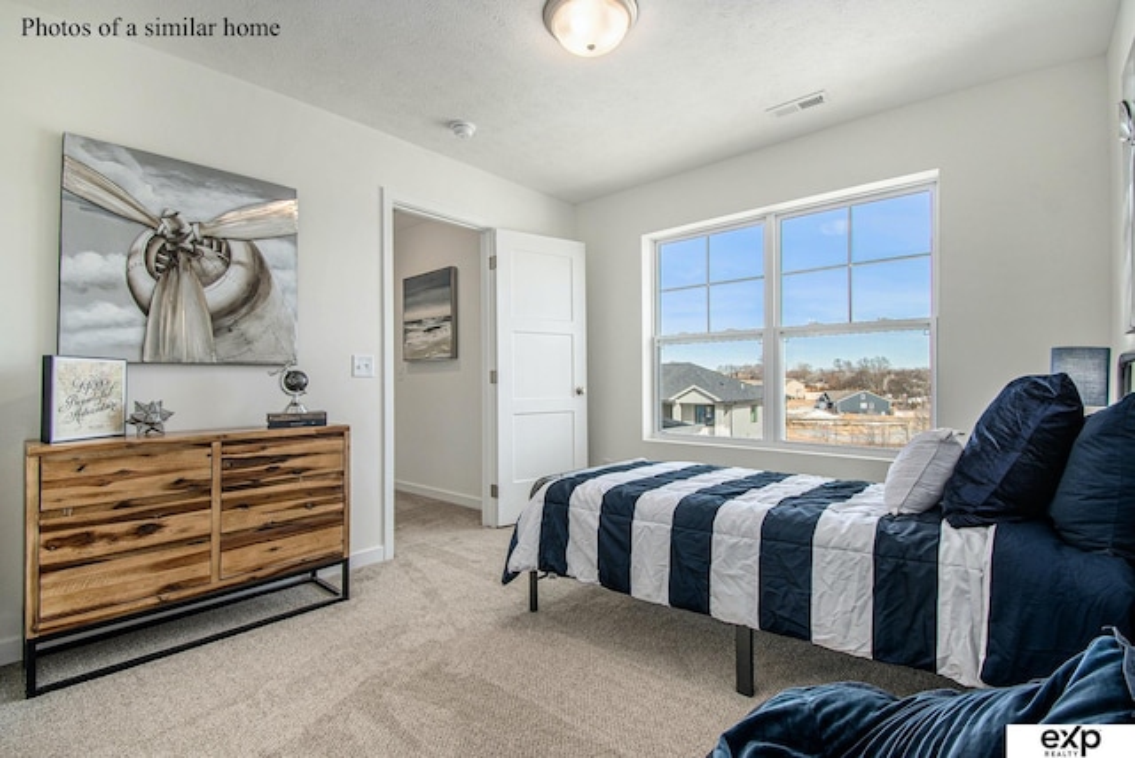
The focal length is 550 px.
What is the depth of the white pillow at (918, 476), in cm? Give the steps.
Opposite edges: (940, 428), (900, 514)
True span ≈ 31.7 cm
Span in the image = √((940 − 900)² + (514 − 428)²) = 95 px
Distance = focal length × true span / span in the image = 550 × 31.7 / 95 = 183.5 cm
